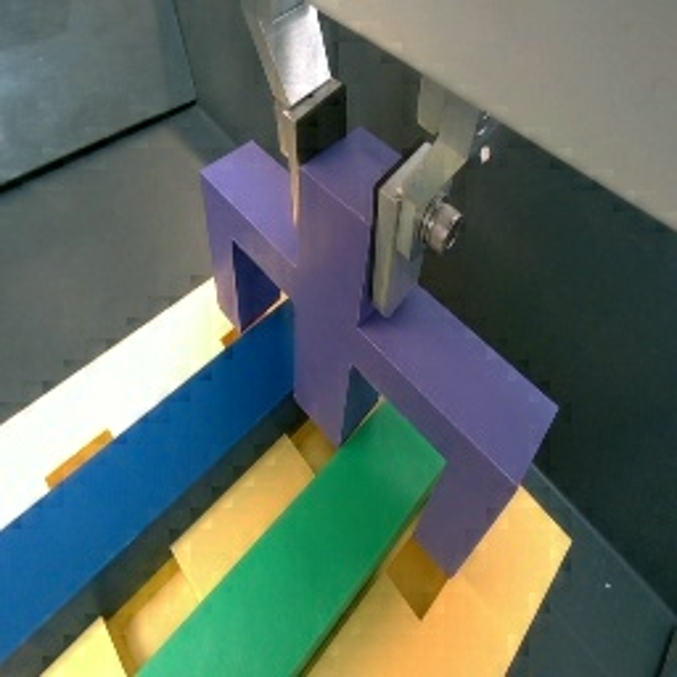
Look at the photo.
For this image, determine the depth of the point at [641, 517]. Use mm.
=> around 248 mm
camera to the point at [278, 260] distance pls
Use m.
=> around 0.159 m
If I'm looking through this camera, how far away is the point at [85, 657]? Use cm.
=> around 16.9 cm
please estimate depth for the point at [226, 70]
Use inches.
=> around 16.0 in
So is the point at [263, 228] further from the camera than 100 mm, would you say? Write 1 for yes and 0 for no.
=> 1
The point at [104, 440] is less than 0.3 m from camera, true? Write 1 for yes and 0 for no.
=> 1
